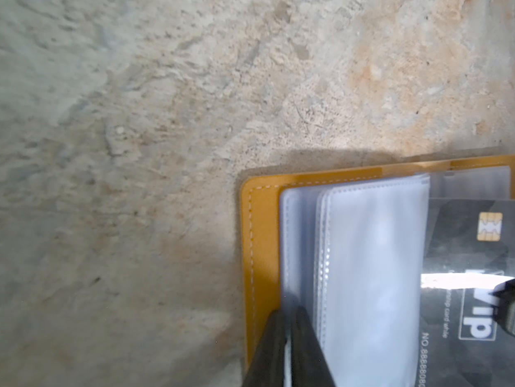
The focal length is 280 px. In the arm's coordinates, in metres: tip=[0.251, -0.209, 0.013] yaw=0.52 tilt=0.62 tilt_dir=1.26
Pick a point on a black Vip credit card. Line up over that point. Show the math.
Black Vip credit card: pixel (483, 244)
Going straight down, the gripper lands at: (287, 314)
Error right in the picture ≈ 0.084 m
Error up in the picture ≈ 0.015 m
Picture right, in the arm's axes = (cos(yaw), sin(yaw)) = (cos(0.52), sin(0.52)) = (0.868, 0.497)
Picture up, in the arm's axes = (-sin(yaw), cos(yaw)) = (-0.497, 0.868)
Move = error right · picture right + error up · picture up = 0.084 · (0.868, 0.497) + 0.015 · (-0.497, 0.868) = (0.065, 0.055) m
Target = tip + move = (0.251, -0.209) + (0.065, 0.055) = (0.316, -0.154) m
Distance to move = √(0.065² + 0.055²) = 0.085 m
Lined up to begin with (within 0.02 m)? 0.085 ≥ 0.02, so no
